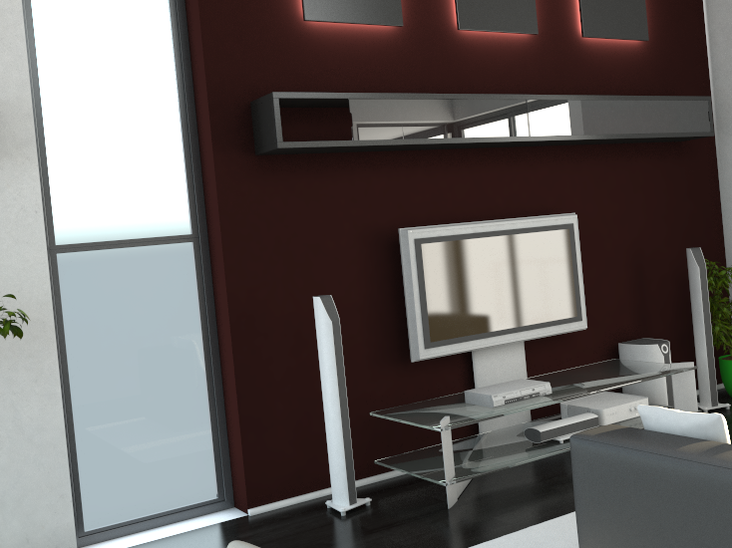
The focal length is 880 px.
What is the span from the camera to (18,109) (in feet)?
14.4

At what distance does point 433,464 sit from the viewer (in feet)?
16.5

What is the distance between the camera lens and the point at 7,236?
14.3 ft

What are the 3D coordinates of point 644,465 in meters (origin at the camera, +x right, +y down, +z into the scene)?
(0.93, 0.64, 2.93)

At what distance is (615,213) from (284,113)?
2.70m

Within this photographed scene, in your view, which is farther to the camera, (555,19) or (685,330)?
(685,330)

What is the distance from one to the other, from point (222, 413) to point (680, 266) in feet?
12.3

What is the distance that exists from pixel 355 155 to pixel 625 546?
2.98m

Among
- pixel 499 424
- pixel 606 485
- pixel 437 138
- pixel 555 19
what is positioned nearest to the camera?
pixel 606 485

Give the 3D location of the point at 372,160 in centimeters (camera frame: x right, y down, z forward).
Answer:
(4, -69, 538)

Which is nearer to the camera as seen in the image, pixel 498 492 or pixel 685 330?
pixel 498 492

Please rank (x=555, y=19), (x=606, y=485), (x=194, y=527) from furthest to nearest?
(x=555, y=19), (x=194, y=527), (x=606, y=485)

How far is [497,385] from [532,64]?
2.27 meters

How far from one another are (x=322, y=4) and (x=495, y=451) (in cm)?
281

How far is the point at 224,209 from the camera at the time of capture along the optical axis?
4904mm

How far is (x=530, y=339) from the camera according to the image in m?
5.79

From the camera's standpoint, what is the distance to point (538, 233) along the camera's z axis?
5775 mm

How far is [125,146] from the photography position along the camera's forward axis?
4855 millimetres

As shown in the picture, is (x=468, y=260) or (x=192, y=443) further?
(x=468, y=260)

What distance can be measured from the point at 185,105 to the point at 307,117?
2.26 ft

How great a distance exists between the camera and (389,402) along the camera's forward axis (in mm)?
5415

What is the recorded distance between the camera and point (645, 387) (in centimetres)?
614

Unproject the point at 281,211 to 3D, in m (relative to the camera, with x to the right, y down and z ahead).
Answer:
(-0.48, -0.36, 5.07)
